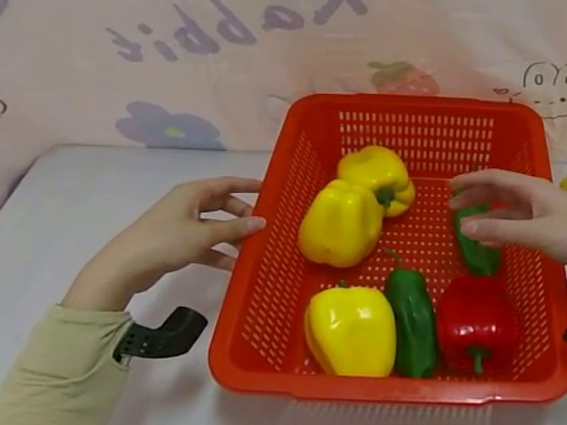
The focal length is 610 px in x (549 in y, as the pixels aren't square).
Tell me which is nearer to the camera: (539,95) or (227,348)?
(227,348)

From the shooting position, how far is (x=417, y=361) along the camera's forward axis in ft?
1.672

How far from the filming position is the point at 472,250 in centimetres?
57.1

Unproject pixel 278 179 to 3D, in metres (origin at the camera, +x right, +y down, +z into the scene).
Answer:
(-0.004, -0.034, 0.588)

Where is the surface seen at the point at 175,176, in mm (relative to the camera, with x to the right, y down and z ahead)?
(-130, -52, 824)

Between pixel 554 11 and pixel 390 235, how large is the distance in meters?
0.303

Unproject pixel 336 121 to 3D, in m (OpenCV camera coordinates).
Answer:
(0.055, -0.109, 0.665)

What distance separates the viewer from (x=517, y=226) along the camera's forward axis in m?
0.414

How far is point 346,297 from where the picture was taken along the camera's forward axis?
52.3 cm

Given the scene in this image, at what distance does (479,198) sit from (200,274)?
30.4 cm

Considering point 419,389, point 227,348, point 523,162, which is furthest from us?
point 523,162

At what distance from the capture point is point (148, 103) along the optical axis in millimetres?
706

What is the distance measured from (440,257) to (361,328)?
5.80 inches

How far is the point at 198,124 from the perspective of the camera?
0.725 metres

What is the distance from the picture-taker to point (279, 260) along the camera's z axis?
1.891ft

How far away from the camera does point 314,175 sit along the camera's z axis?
0.660 metres

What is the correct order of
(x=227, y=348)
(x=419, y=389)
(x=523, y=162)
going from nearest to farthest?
(x=419, y=389) < (x=227, y=348) < (x=523, y=162)

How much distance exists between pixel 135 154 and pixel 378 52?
1.194 ft

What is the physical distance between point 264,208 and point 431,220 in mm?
183

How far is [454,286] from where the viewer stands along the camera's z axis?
51.3cm

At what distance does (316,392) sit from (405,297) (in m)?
0.139

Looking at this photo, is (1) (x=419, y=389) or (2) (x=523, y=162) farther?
(2) (x=523, y=162)

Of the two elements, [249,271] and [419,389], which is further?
[249,271]
